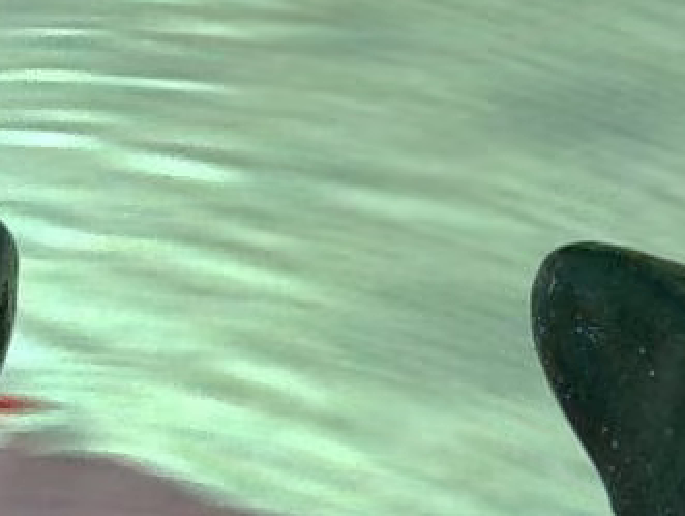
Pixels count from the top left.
Query: What's the camera depth reading for pixel (392,185)? Don't use digits.
Result: Forty-one centimetres.
Query: How far off is pixel (417,461) from whoever took this picture? Don't use digits.
Result: Twenty-eight centimetres.
Query: Give the depth of pixel (234,112) relative to the camera. Don't use digits.
Result: Fifty-one centimetres.
Query: Checking: how far is pixel (19,7) from my camera right now? Don't use digits.
Result: Eighty-four centimetres.
